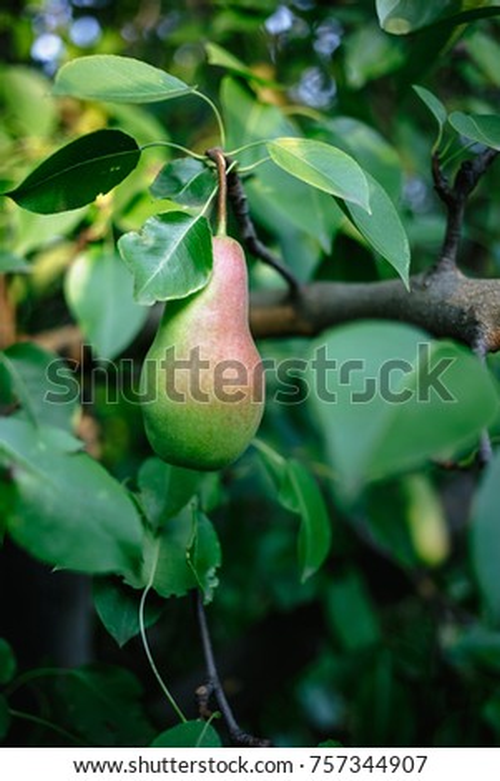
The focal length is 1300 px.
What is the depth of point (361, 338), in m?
0.435
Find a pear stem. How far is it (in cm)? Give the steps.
Location: (223, 188)
Opposite edges: (218, 147), (225, 235)
Apparent span = sqrt((225 - 218)^2 + (235 - 147)^2) = 88 px
True span: about 3.9 cm
Depth = focal length * true span / apparent span = 1300 * 3.9 / 88 = 57.6 cm
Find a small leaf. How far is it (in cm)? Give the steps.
Location: (117, 80)
Opposite edges: (57, 75), (191, 88)
Apparent span = sqrt((191 - 57)^2 + (88 - 75)^2) = 135 px
True span: about 5.8 cm
Depth = focal length * true span / apparent span = 1300 * 5.8 / 135 = 55.9 cm
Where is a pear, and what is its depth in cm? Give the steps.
Location: (205, 371)
Opposite edges: (190, 467), (225, 236)
Apparent span = sqrt((225 - 190)^2 + (467 - 236)^2) = 234 px
True span: about 9.8 cm
Depth = focal length * true span / apparent span = 1300 * 9.8 / 234 = 54.4 cm
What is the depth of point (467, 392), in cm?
42.0
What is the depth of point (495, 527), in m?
0.409
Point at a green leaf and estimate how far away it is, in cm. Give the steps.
Location: (394, 399)
Opposite edges: (309, 396), (497, 402)
Apparent span = sqrt((497 - 309)^2 + (402 - 396)^2) = 188 px
True span: about 6.0 cm
Depth = focal length * true span / apparent span = 1300 * 6.0 / 188 = 41.5 cm
